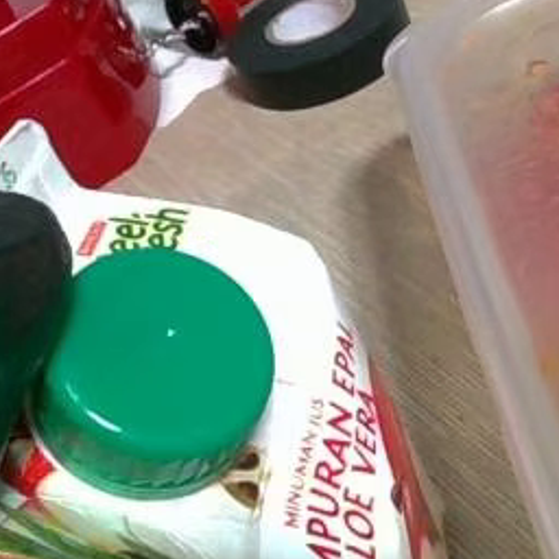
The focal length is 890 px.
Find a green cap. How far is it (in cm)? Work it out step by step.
Location: (149, 367)
Edges: (120, 495), (197, 258)
Size in the image = √((197 − 120)² + (495 − 258)²) = 249 px
True size ≈ 3.0 cm
Depth = focal length × true size / size in the image = 890 × 3.0 / 249 = 10.7 cm
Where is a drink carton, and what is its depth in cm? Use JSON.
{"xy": [319, 514], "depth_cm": 11.0}
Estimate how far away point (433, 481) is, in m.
0.175
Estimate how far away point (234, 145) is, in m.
0.323
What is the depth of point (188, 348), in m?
0.106
